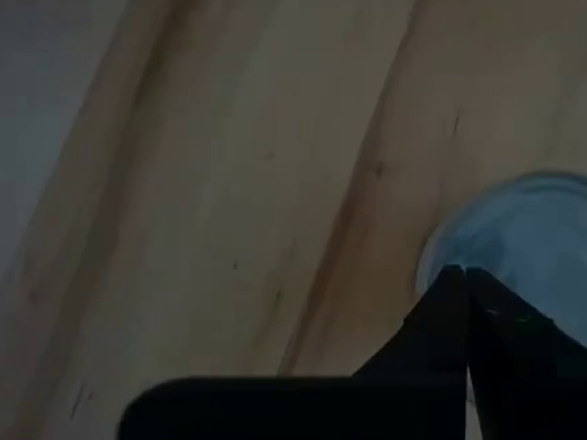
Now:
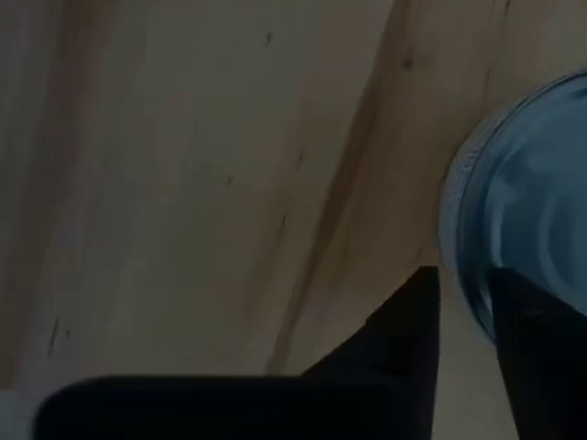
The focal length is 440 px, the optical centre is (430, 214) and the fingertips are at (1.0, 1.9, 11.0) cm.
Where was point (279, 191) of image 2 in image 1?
[275, 271]
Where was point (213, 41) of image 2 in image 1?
[228, 156]
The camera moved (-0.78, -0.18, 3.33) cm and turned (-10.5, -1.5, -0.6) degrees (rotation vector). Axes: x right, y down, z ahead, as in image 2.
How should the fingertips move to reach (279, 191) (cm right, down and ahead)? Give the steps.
Same point in image 1: (275, 271)
Lens distortion: small, but there's too little parallax to triangulate reliably
Depth by eye ≈ 12.4 cm
Right of the camera = (x - centre x) * depth / focal length = (279 - 430) * 12.4 / 440 = -4.3 cm
Down from the camera = (y - centre y) * depth / focal length = (191 - 214) * 12.4 / 440 = -0.6 cm
From the fingertips = (right, down, depth) - fingertips = (-4.3, -0.6, 12.4) - (1.0, 1.9, 11.0) = (-5.3, -2.5, 1.4) cm
Between the fingers? no
